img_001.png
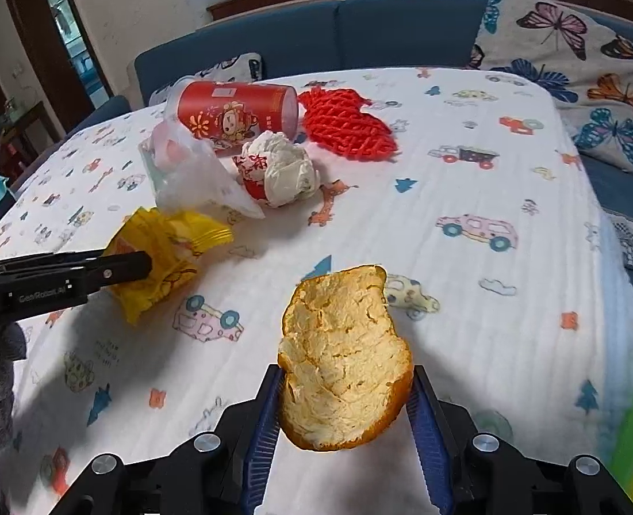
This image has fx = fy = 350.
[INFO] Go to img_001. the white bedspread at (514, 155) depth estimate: 0.251 metres.
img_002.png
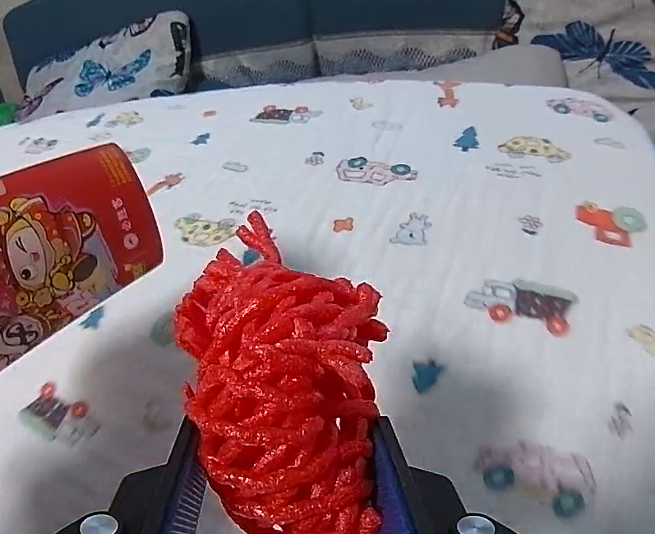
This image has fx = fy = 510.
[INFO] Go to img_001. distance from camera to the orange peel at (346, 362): 0.122 metres.
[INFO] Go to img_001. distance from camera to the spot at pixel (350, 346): 0.128 metres.
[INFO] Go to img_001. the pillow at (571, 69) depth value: 0.679 metres.
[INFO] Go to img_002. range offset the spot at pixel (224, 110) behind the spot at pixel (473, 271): 0.172 metres.
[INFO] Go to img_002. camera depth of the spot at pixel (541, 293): 0.243 metres.
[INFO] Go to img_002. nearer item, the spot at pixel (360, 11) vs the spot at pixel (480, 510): The spot at pixel (480, 510).
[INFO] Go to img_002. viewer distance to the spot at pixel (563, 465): 0.181 metres.
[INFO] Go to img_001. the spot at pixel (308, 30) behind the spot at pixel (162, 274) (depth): 0.857 metres.
